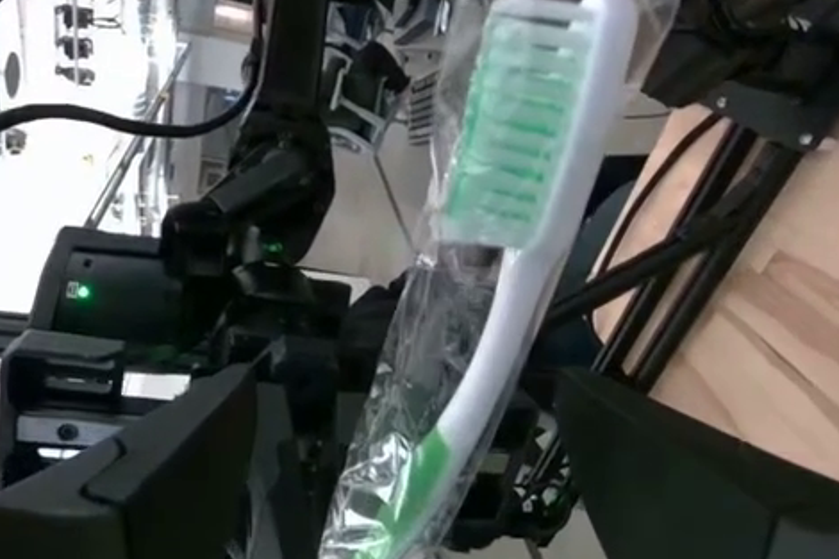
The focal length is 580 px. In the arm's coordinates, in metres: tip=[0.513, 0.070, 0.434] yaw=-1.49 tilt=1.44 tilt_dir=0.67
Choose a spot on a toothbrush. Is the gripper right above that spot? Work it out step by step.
Toothbrush: pixel (548, 81)
Going straight down, the gripper lands: right of the image
Gap right in the image ≈ 0.054 m, after correcting for the viewing angle (in raw pixels, the point is left of the landing spot)
Gap up in the image ≈ 0.021 m
Image right, in the arm's axes = (cos(yaw), sin(yaw)) = (cos(-1.49), sin(-1.49)) = (0.081, -0.997)
Image up, in the arm's axes = (-sin(yaw), cos(yaw)) = (0.997, 0.081)
Move = gap right × image right + gap up × image up = 0.054 × (0.081, -0.997) + 0.021 × (0.997, 0.081) = (0.025, -0.052) m
New position = tip + move = (0.513, 0.070) + (0.025, -0.052) = (0.538, 0.018) m
Distance to move = √(0.025² + (-0.052)²) = 0.058 m
Lined up (within 0.02 m)? 0.058 ≥ 0.02, so no
